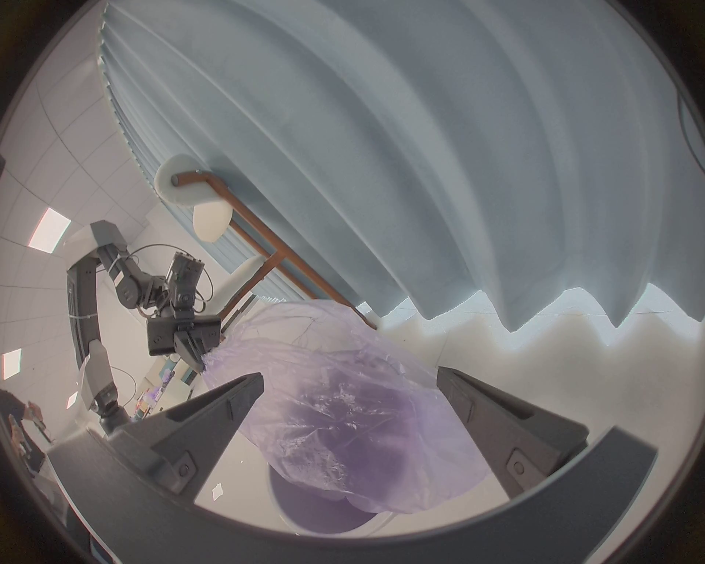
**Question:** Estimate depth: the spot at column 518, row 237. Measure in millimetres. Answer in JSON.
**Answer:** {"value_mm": 212}

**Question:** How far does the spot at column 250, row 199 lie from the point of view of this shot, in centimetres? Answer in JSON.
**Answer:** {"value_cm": 49.3}

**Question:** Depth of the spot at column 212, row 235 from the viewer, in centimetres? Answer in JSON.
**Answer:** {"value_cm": 66.7}

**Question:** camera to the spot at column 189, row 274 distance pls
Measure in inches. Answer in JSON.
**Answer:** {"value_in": 9.4}

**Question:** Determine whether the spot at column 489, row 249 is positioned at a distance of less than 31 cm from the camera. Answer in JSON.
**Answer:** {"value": true}

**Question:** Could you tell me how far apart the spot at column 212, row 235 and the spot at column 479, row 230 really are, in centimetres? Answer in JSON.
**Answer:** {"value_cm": 87.9}

